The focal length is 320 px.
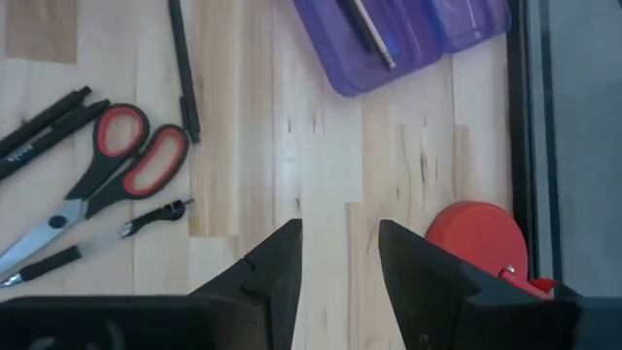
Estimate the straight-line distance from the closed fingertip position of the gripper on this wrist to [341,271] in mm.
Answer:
235

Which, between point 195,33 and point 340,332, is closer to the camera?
point 195,33

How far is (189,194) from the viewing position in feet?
0.924

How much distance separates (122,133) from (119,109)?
0.79 inches

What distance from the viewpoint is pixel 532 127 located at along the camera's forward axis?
0.412m

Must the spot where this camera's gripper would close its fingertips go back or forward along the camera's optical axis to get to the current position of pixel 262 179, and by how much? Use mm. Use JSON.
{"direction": "forward", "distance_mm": 196}

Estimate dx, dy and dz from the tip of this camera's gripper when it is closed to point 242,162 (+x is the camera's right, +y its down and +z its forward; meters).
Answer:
(-0.077, -0.031, 0.190)

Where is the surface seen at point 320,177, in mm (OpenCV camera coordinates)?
(8, 1, 325)

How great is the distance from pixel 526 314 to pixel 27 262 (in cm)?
32.1

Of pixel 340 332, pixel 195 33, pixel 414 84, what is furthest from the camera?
pixel 414 84

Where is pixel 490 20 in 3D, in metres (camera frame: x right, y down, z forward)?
(0.232, -0.204, 0.409)

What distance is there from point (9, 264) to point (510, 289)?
323 mm

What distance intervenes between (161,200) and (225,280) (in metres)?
0.238

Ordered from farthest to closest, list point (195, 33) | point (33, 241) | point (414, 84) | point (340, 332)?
1. point (414, 84)
2. point (340, 332)
3. point (195, 33)
4. point (33, 241)

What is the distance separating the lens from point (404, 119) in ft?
1.198

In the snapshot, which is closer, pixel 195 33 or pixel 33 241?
pixel 33 241

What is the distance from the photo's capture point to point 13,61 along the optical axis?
0.242 m

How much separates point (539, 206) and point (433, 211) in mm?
162

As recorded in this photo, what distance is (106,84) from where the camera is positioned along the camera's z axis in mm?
263

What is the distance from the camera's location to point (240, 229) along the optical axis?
0.296 m

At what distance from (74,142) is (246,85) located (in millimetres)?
151

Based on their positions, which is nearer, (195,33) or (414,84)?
(195,33)

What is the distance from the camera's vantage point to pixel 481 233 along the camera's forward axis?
36.2cm

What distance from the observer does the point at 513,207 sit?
0.416 m

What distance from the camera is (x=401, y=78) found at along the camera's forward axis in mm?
366

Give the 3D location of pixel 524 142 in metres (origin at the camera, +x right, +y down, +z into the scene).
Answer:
(0.276, -0.044, 0.408)

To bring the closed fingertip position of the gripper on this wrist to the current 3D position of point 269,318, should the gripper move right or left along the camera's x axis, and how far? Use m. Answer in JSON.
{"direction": "left", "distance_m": 0.019}
